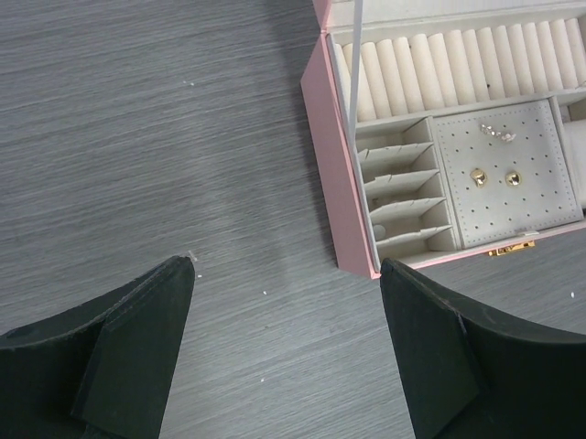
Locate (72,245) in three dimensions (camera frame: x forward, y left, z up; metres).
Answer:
(0.281, 0.174, -0.019)

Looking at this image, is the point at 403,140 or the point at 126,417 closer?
the point at 126,417

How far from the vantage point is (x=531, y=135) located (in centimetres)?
26.8

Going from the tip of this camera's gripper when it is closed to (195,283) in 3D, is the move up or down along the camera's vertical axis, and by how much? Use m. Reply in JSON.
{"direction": "down", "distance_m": 0.032}

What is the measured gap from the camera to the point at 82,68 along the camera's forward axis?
0.946 ft

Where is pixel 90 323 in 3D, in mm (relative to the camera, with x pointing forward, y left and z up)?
(79, 45, -23)

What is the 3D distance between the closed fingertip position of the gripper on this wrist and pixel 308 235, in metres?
0.164

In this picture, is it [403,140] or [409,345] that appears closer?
[409,345]

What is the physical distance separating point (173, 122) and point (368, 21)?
17.0cm

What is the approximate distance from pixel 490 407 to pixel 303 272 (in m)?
0.244

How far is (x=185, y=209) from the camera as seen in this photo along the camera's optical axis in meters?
0.297

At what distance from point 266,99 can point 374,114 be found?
10.3 centimetres

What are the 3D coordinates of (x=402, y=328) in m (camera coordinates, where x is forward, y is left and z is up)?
(0.120, -0.036, -0.036)

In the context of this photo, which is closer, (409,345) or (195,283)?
(409,345)

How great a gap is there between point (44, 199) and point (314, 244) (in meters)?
0.220

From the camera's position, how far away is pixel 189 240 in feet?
0.972

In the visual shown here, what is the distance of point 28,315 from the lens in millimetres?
274

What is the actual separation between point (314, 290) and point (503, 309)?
18.6 centimetres

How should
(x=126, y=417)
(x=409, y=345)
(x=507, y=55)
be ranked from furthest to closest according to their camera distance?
(x=507, y=55) → (x=409, y=345) → (x=126, y=417)

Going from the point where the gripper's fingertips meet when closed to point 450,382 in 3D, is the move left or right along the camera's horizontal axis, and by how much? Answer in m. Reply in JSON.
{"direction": "right", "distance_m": 0.041}

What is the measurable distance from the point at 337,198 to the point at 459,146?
95 mm

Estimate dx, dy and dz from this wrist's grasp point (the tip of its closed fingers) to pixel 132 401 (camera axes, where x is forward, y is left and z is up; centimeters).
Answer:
(-5.7, 3.9, -2.9)

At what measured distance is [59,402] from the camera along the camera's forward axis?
64 mm

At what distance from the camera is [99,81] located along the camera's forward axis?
0.952ft

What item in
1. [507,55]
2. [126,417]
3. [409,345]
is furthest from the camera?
[507,55]

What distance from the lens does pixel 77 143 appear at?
285 mm

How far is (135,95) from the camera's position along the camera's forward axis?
0.294 meters
